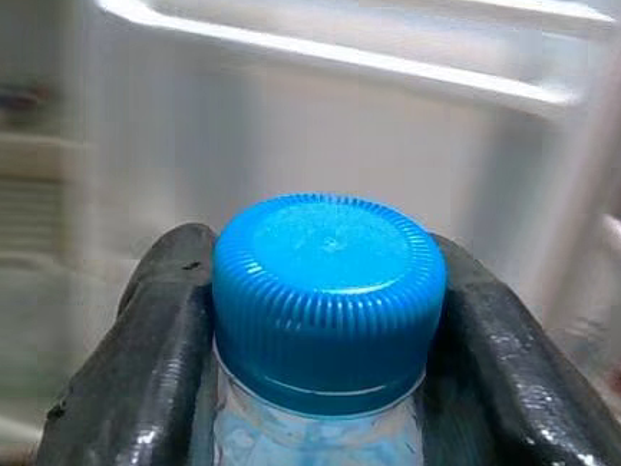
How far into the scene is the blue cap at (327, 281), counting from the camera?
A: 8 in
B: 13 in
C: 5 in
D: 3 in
D
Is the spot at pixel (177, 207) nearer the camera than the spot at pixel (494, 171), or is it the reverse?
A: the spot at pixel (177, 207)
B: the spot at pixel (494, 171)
B
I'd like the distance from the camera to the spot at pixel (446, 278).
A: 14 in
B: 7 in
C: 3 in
C
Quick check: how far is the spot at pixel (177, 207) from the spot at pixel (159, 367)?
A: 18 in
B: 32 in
A
